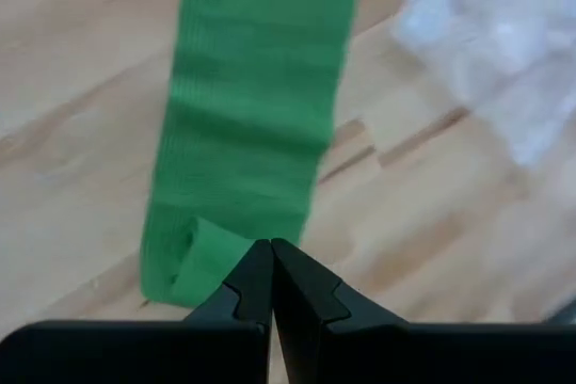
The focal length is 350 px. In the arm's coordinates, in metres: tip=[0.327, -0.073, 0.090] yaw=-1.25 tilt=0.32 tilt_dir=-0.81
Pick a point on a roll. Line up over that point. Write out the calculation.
Roll: pixel (177, 256)
Going straight down, the gripper lands at: (210, 193)
Offset right in the picture ≈ -0.021 m
Offset up in the picture ≈ -0.037 m
Picture right, in the arm's axes = (cos(yaw), sin(yaw)) = (cos(-1.25), sin(-1.25)) = (0.315, -0.949)
Picture up, in the arm's axes = (-sin(yaw), cos(yaw)) = (0.949, 0.315)
Move = offset right × picture right + offset up × picture up = -0.021 × (0.315, -0.949) + (-0.037) × (0.949, 0.315) = (-0.042, 0.008) m
Goal = tip + move = (0.327, -0.073) + (-0.042, 0.008) = (0.285, -0.065) m
Length of the move = √((-0.042)² + 0.008²) = 0.043 m
Lined up before the move (within 0.02 m)? 0.043 ≥ 0.02, so no
